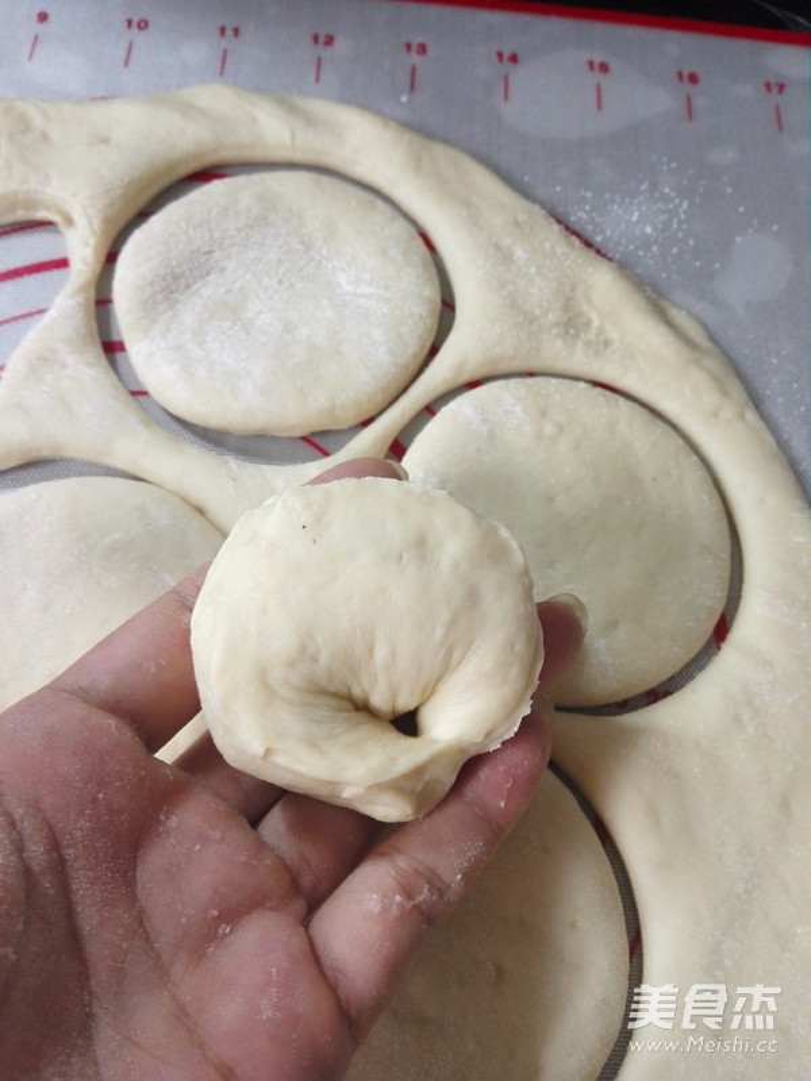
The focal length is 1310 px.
Q1. What's the depth to the dough ball at 365,642?
A1. The z-distance from the camera to the dough ball at 365,642 is 10 in.

